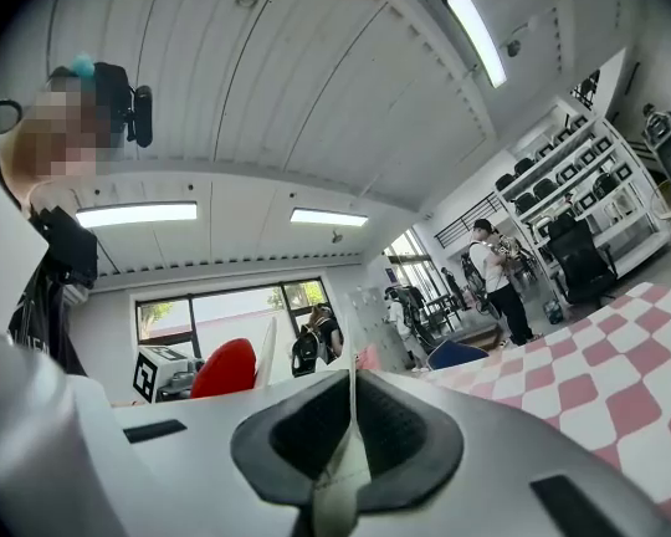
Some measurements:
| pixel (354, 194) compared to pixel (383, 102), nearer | pixel (383, 102) |
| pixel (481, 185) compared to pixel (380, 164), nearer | pixel (380, 164) |
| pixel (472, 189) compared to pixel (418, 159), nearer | pixel (418, 159) |
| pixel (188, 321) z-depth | 2.6m |
